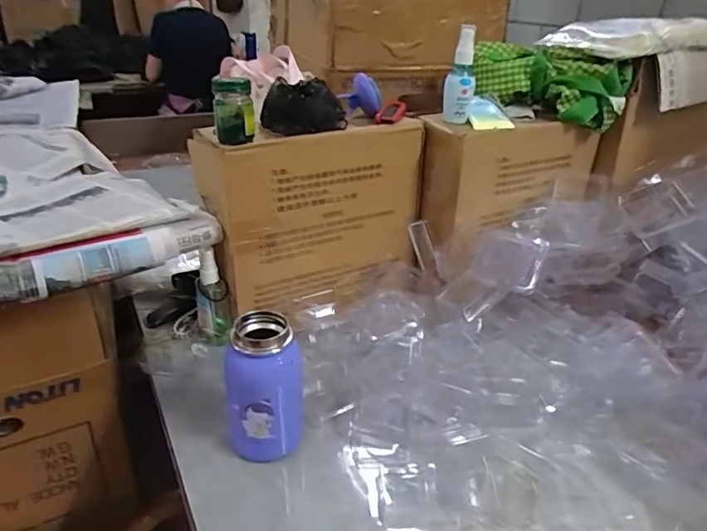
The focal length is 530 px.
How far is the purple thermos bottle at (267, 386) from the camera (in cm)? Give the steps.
Edge pixels: (259, 310), (268, 461)
Actual span ≈ 15.0 cm
Span in the image = √((268 − 259)² + (461 − 310)²) = 151 px
Depth = focal length × actual span ÷ span in the image = 530 × 15.0 ÷ 151 = 52.6 cm
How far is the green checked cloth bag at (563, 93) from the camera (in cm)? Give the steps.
Edge pixels: (473, 67), (626, 98)
Actual span ≈ 22.4 cm
Span in the image = √((626 − 473)² + (98 − 67)²) = 156 px
Depth = focal length × actual span ÷ span in the image = 530 × 22.4 ÷ 156 = 76.1 cm
